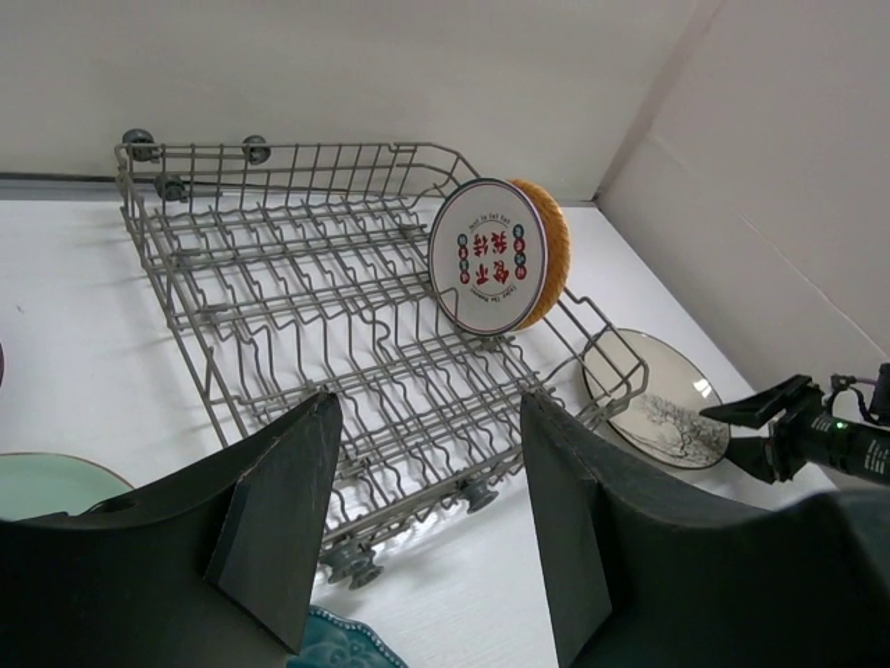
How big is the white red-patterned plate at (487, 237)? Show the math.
True span ≈ 17.6 cm
Edge pixels: (487, 178), (487, 334)
Apparent span = 334 − 178 = 156 px
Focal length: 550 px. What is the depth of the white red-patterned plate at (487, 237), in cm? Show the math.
Distance = focal length × true span / apparent span = 550 × 17.6 / 156 = 62.1 cm
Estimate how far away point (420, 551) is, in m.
0.471
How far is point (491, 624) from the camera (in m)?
0.451
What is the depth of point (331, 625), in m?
0.387
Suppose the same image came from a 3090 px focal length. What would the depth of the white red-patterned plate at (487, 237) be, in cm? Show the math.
Distance = focal length × true span / apparent span = 3090 × 17.6 / 156 = 348.6 cm
